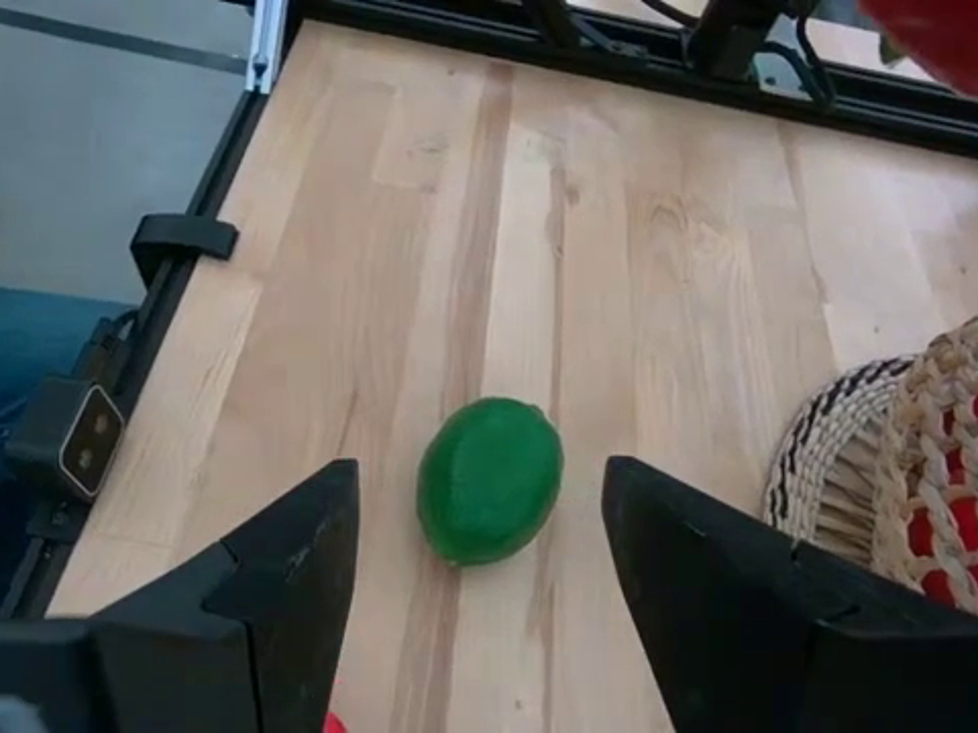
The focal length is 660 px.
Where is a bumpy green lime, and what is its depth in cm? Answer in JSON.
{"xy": [490, 479], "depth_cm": 30.1}
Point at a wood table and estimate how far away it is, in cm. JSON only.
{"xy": [579, 265], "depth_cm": 44.5}
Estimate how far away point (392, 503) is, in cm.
33.9
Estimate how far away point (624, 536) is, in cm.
9.7
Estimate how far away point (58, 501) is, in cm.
31.2
